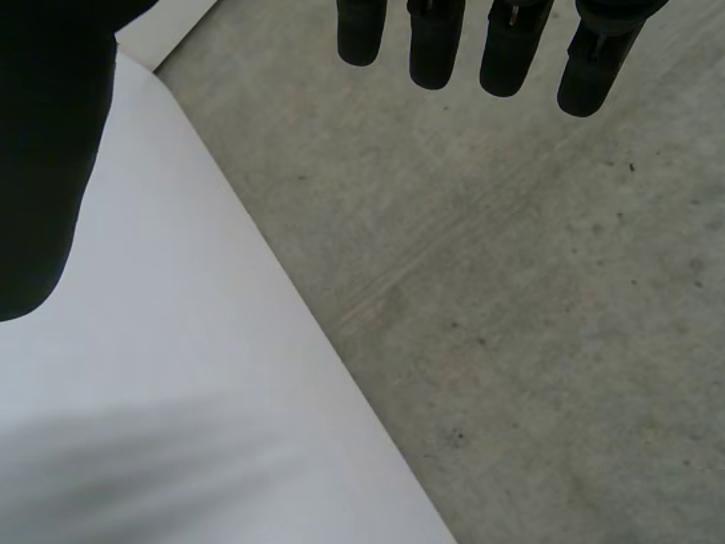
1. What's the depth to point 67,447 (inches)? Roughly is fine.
Looks like 12 inches.
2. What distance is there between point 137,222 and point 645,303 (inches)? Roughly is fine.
Looks like 22 inches.
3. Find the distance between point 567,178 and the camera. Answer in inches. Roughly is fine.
I'd estimate 25 inches.
